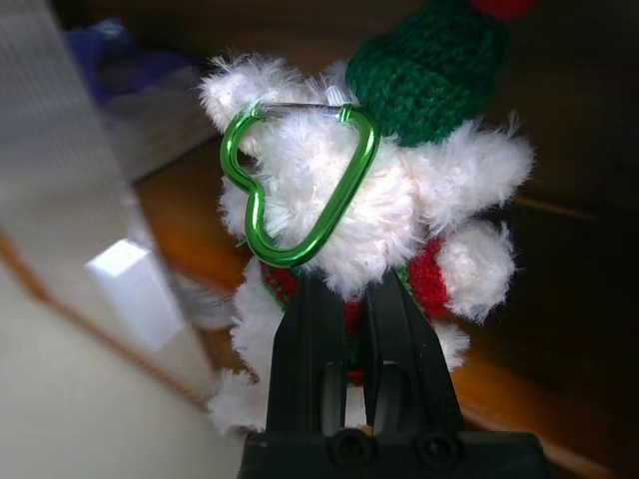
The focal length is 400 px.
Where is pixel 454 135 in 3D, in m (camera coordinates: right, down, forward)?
(0.032, -0.024, 0.089)

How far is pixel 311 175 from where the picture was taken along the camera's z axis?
0.283ft

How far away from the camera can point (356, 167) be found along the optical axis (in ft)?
0.269

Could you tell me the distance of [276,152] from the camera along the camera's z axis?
0.300 feet

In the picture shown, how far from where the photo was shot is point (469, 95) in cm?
8.0

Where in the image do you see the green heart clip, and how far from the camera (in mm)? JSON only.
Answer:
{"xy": [300, 190], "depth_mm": 88}

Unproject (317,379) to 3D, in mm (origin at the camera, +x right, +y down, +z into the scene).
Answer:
(1, 26, 72)

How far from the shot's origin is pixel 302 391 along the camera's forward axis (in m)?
0.070

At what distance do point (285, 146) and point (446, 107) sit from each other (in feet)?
0.116

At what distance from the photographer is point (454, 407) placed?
6.9 centimetres

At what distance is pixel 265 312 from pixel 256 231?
3.8 cm

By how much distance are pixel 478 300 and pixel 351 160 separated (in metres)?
0.055

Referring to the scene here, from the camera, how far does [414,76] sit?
0.079 metres

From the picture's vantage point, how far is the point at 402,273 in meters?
0.095

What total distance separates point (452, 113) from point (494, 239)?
42 mm
